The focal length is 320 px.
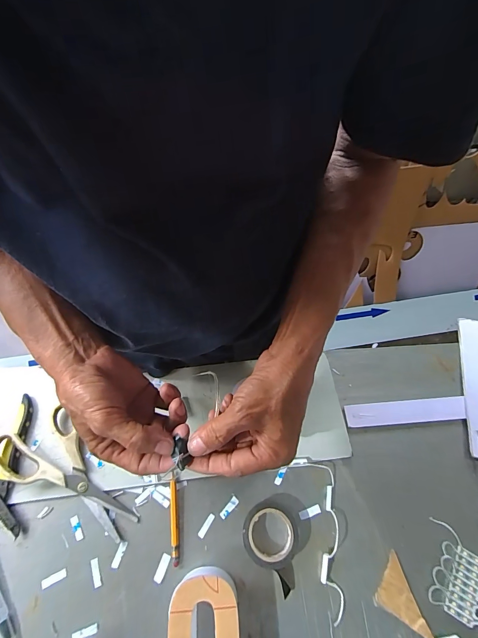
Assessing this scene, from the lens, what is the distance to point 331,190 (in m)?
0.323

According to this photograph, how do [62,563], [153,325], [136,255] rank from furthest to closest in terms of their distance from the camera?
[62,563]
[153,325]
[136,255]

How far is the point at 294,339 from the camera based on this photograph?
27.7 centimetres

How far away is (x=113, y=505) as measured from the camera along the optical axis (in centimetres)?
37.5

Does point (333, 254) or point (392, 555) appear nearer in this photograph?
point (333, 254)

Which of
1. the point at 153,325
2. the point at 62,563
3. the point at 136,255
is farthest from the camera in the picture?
the point at 62,563

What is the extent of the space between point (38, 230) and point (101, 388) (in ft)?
0.463

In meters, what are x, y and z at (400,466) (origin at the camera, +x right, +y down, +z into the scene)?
(0.199, 0.181, 0.398)

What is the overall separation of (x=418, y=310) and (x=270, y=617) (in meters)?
1.329

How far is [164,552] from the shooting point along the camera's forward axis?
355mm

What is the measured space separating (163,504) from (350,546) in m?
0.215

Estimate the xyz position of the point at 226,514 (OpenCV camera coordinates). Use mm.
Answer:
(-14, 225, 372)

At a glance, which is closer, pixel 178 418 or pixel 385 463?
pixel 178 418

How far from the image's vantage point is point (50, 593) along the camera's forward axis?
0.338 m

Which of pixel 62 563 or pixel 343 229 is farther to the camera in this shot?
pixel 62 563

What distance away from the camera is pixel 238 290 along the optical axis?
0.959 ft

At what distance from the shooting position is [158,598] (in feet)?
1.105

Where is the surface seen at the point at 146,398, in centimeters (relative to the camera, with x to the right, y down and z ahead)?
(-9.6, 8.2, 33.5)

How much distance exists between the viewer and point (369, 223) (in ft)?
0.984

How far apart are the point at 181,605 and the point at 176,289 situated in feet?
0.964

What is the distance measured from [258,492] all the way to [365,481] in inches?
5.15

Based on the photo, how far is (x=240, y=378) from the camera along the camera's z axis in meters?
0.449

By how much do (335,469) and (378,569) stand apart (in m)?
0.102
